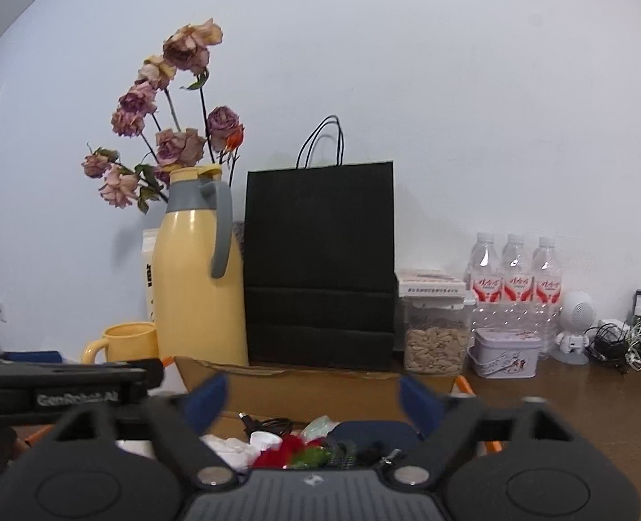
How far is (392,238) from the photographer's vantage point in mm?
495

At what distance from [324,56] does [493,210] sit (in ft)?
1.51

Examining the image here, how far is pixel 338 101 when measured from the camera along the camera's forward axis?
0.62m

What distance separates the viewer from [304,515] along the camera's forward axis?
0.137 feet

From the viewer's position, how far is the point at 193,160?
0.50 m

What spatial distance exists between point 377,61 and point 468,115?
21.3 centimetres

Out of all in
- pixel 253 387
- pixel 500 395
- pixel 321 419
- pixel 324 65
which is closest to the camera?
pixel 321 419

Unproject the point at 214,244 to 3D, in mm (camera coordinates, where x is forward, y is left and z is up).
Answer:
(437, 143, 23)

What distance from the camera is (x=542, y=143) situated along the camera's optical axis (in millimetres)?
532

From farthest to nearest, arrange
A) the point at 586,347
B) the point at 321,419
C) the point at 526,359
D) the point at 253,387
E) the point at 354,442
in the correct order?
the point at 586,347, the point at 526,359, the point at 253,387, the point at 321,419, the point at 354,442

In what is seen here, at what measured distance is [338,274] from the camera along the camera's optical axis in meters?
0.53

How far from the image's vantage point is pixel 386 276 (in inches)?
19.80

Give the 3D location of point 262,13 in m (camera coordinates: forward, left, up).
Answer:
(0.637, 0.134, 0.604)

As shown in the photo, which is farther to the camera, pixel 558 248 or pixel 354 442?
pixel 558 248

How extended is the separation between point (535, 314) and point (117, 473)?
24.73 inches

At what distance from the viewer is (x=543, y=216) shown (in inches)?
21.37

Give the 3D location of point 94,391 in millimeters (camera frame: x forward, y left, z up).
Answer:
(123, 108, -59)

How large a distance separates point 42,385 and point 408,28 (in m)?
0.79

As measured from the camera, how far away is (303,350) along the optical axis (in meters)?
0.54

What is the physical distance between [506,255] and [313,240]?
0.35m

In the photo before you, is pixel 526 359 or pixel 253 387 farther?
pixel 526 359

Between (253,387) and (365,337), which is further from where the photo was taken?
(365,337)

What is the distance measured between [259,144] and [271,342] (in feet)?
1.31
